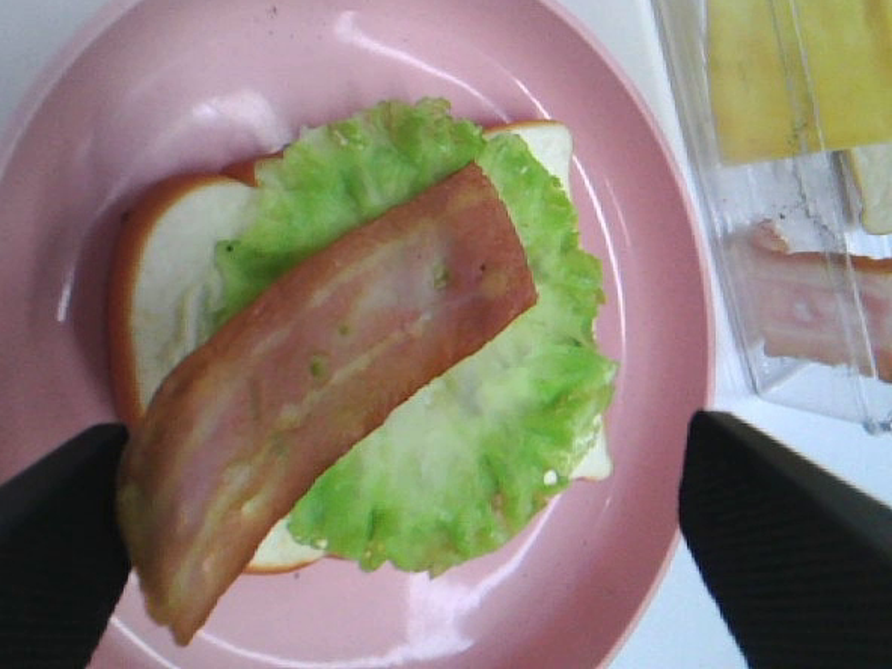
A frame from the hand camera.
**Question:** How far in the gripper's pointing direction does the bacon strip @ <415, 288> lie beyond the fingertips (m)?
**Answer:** 0.059 m.

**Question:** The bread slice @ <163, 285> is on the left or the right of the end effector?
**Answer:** Left.

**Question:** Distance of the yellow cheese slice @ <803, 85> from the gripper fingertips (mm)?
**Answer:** 196 mm.

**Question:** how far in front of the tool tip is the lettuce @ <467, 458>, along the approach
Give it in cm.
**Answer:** 6.2 cm.

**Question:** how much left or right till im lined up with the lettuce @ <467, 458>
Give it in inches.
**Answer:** Right: 0.7 in.

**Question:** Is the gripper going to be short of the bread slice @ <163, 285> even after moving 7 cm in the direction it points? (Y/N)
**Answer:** N.

